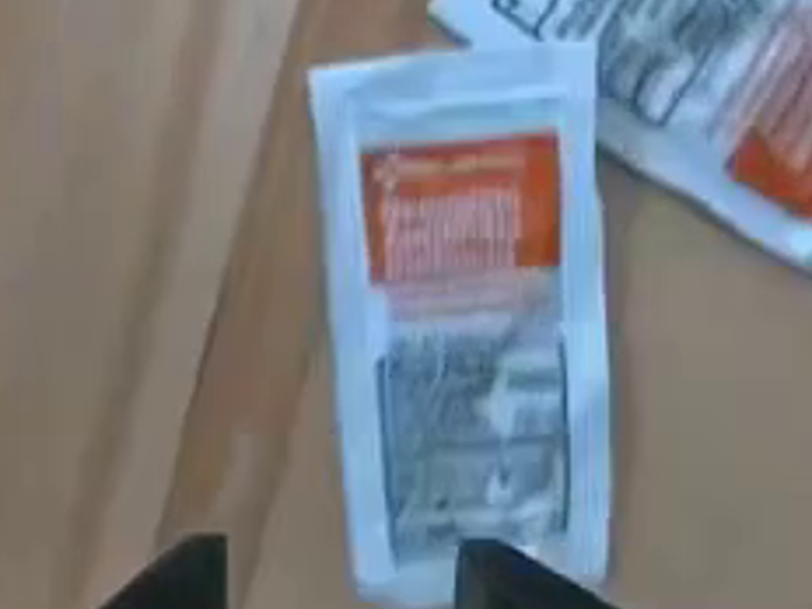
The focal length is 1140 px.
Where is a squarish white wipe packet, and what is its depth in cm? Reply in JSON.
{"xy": [453, 127], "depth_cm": 12.6}
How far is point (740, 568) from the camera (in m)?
0.139
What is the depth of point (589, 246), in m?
0.129
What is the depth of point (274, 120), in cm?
12.4
